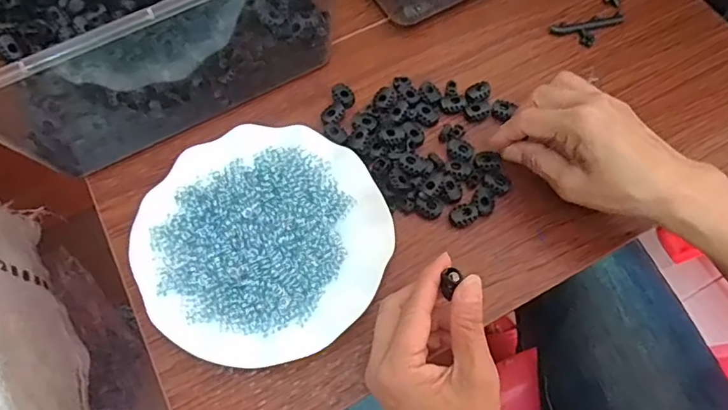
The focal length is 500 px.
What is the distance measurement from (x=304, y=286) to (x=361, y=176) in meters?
0.095

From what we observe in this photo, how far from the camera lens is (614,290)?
0.502 m

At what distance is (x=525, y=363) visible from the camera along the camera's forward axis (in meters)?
0.581

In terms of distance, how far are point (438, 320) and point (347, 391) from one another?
85 mm

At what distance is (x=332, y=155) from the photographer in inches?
15.71

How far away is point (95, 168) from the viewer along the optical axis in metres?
0.415

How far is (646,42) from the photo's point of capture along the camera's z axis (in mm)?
464

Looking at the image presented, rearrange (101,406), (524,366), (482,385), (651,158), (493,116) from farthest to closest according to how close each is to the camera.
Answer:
(101,406), (524,366), (493,116), (651,158), (482,385)

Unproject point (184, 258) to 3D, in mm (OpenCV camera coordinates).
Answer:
(-132, 39, 371)

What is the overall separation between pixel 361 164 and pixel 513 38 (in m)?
0.209

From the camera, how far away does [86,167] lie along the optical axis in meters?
0.410

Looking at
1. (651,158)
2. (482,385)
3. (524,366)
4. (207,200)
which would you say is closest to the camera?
(482,385)

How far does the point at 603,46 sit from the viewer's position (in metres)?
0.463

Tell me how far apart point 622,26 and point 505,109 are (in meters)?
0.148

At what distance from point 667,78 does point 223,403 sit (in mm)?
461

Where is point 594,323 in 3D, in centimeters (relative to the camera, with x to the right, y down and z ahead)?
(22.6, 11.7, 49.6)

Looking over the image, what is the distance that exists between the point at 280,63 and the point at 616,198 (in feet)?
0.911

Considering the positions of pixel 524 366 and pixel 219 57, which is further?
pixel 524 366

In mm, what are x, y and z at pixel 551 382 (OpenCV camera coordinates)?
(191, 182, 516)

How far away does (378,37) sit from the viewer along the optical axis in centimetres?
47.7

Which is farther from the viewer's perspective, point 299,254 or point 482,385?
point 299,254

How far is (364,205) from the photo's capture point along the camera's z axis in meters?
0.383

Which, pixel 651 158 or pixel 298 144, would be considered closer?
pixel 651 158
